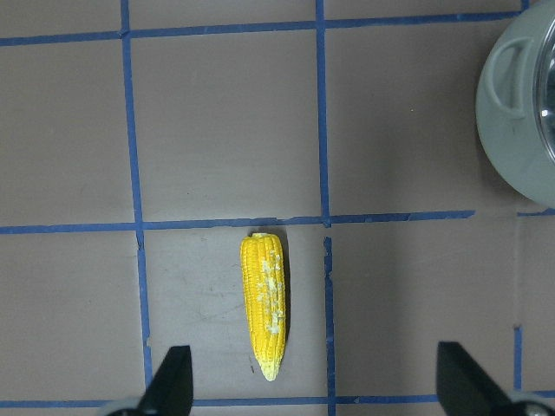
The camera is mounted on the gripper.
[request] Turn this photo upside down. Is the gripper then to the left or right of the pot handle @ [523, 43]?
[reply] right
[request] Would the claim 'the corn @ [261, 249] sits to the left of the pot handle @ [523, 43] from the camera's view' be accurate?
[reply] yes
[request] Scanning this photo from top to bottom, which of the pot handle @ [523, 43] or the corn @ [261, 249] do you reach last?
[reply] the corn
